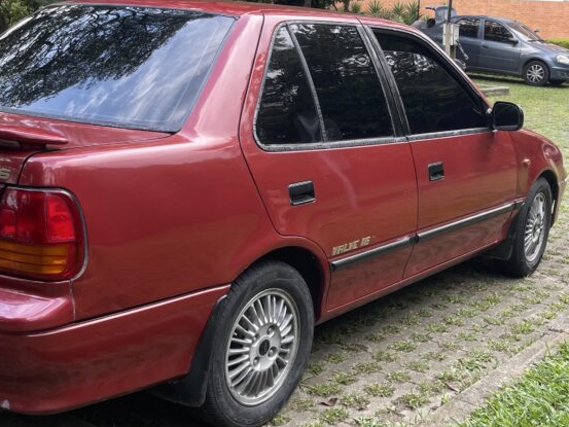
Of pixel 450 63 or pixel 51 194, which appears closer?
pixel 51 194

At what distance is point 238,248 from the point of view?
3139mm

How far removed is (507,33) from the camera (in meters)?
21.2

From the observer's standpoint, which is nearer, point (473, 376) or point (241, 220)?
point (241, 220)

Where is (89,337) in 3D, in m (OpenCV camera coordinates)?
(-0.65, 0.41, 2.69)

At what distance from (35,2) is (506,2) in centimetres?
3566

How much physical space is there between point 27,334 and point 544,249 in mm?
4502

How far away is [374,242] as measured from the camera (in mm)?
3982

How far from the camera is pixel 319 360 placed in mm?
4270

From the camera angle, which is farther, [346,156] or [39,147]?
[346,156]

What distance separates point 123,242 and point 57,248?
0.22 metres

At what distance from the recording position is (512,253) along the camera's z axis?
18.3 feet

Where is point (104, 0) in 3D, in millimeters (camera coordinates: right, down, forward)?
(-869, -1030, 3955)

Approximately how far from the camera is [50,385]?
2659 millimetres

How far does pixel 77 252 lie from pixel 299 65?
1507mm

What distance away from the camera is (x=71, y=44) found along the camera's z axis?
3654mm

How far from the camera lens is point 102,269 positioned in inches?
106

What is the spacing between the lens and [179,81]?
10.8ft

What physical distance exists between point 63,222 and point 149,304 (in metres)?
0.44

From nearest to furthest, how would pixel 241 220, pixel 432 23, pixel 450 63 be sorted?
pixel 241 220
pixel 450 63
pixel 432 23

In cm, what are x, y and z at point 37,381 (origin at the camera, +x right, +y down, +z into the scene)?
(-80, 54, 264)

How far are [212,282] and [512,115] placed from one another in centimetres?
272

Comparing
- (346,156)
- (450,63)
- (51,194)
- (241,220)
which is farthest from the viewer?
(450,63)
